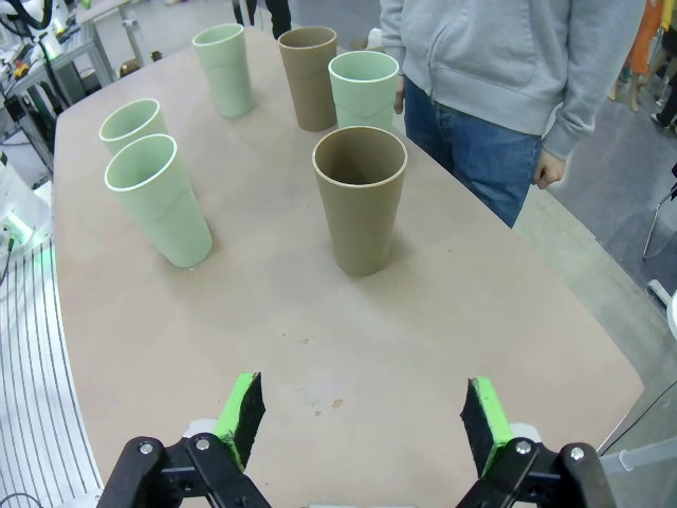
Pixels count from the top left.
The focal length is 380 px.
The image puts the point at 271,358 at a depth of 0.40 meters.
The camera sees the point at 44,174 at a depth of 1.89 meters.
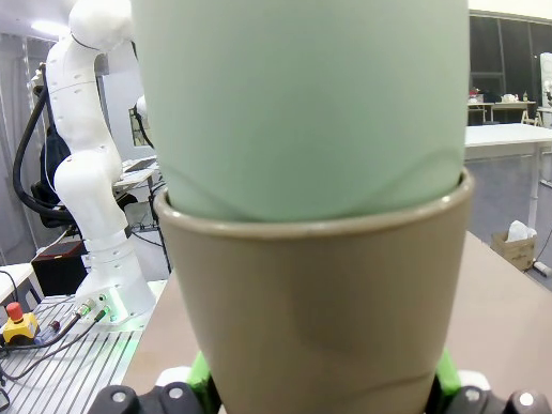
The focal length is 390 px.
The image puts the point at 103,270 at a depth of 0.82 meters.
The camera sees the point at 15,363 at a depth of 0.69 meters.
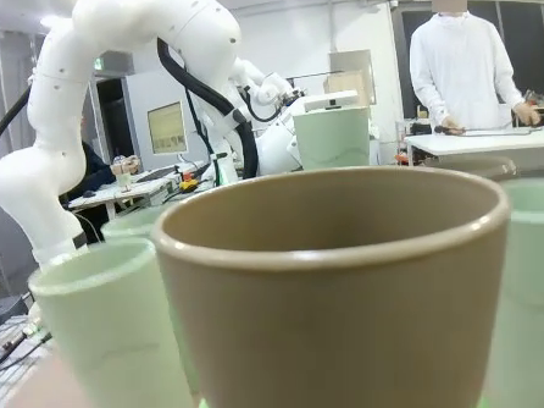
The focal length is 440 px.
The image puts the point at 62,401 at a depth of 0.39 meters.
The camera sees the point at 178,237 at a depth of 0.09 meters.
